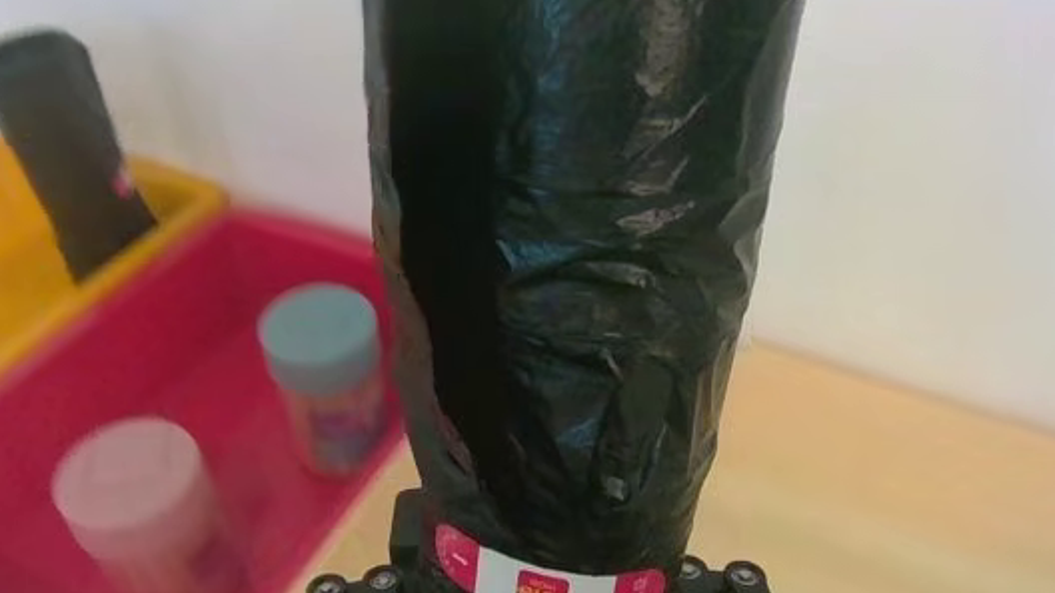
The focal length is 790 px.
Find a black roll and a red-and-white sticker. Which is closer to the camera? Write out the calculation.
Black roll: pixel (36, 78), depth ≈ 33.9 cm
Red-and-white sticker: pixel (528, 590), depth ≈ 11.2 cm
Comparison: 11.2 < 33.9
Answer: red-and-white sticker
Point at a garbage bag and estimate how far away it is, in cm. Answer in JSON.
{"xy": [578, 68], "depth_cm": 7.5}
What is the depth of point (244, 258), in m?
0.428
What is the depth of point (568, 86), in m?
0.076
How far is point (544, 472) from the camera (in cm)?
9.9
